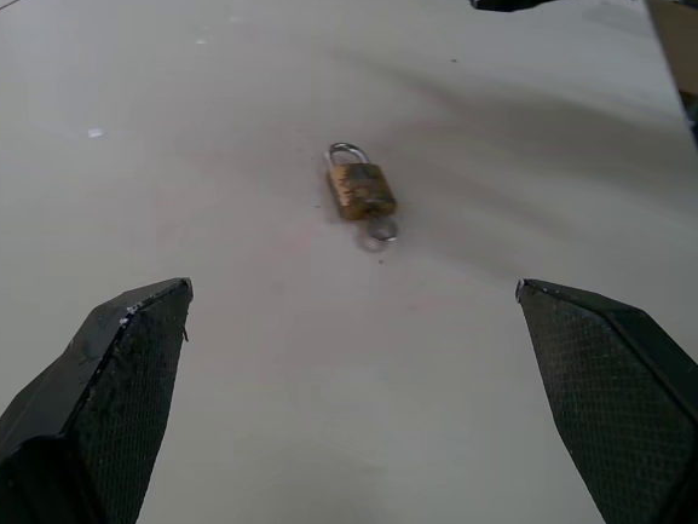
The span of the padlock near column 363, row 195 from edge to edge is 2.3 cm.
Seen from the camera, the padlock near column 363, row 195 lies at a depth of 18.8 cm.
